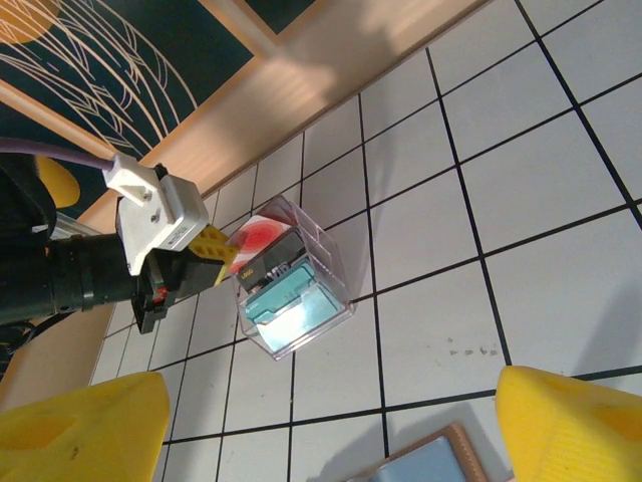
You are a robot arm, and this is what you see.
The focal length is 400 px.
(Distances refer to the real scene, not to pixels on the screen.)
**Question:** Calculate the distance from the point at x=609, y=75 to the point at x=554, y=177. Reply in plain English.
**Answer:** approx 9.2 centimetres

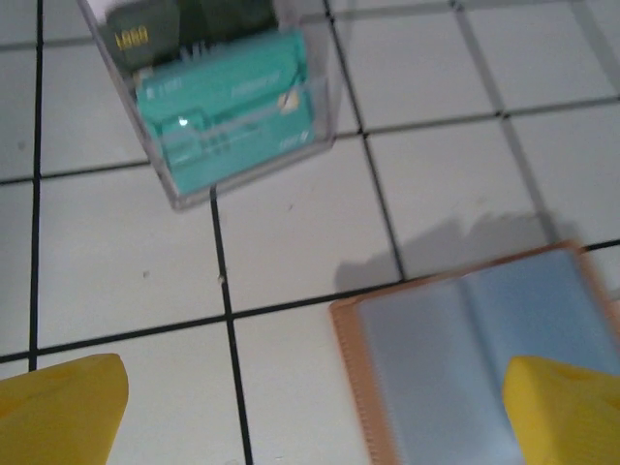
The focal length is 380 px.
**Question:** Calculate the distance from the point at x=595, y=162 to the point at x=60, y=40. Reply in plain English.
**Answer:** approx 36.8 centimetres

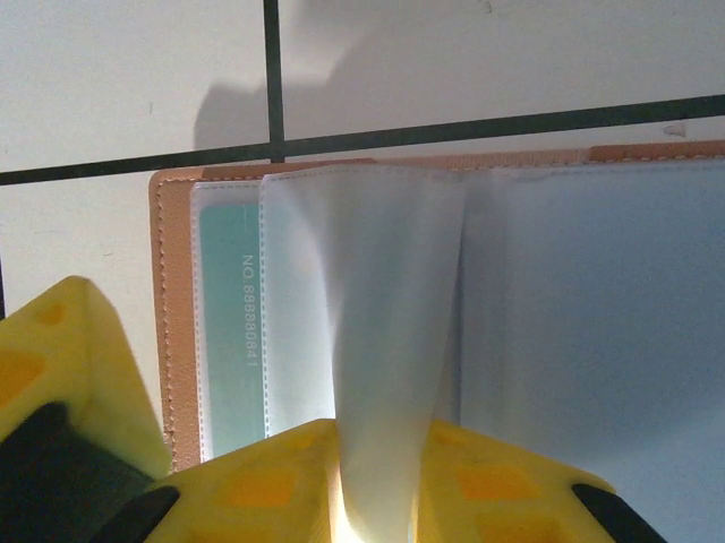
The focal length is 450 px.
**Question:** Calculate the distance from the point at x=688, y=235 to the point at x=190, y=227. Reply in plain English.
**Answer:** approx 11.3 centimetres

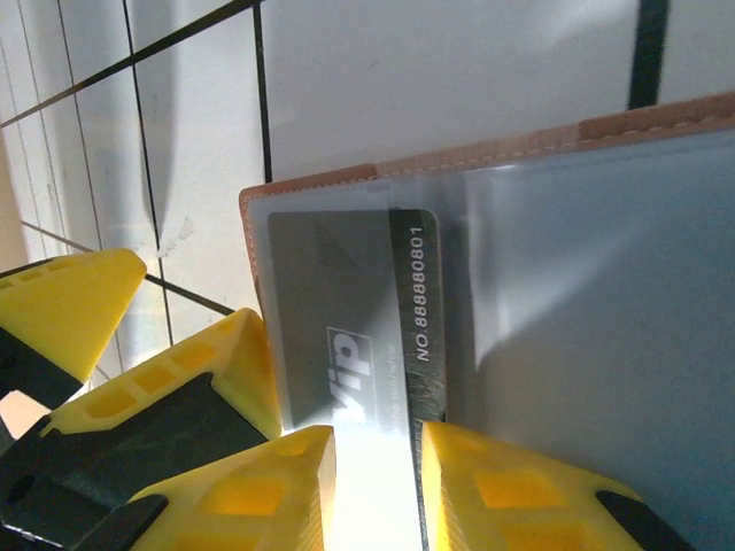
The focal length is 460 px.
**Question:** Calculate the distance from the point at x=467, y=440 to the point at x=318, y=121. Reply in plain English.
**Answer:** approx 8.4 centimetres

